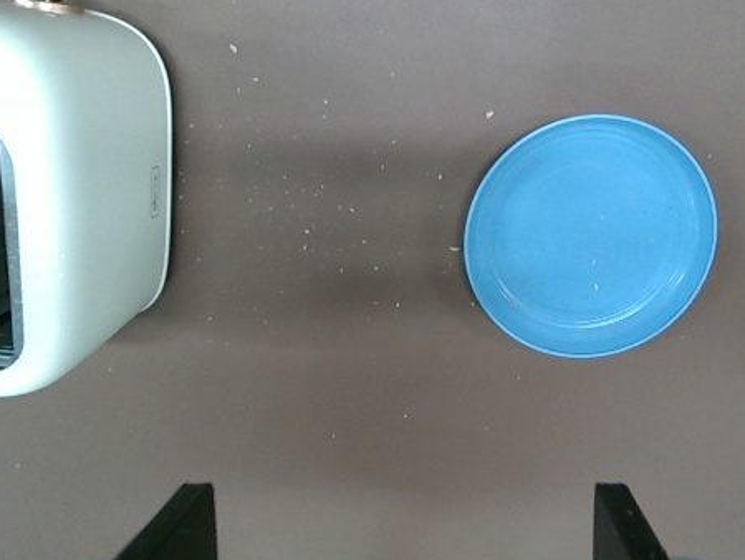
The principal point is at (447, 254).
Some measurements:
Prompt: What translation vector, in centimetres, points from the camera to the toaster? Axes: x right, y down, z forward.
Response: -21.3, -6.4, 33.4

